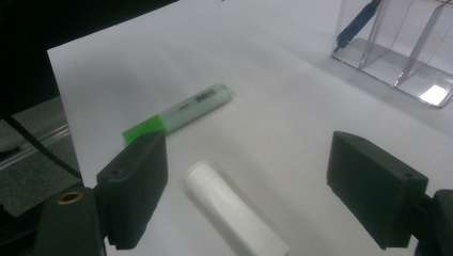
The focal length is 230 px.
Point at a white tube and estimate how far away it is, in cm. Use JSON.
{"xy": [262, 243], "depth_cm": 14.4}
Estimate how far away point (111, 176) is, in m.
0.065
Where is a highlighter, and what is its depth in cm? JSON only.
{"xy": [209, 98], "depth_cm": 24.5}
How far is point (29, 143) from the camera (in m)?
1.242
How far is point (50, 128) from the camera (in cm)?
129.9
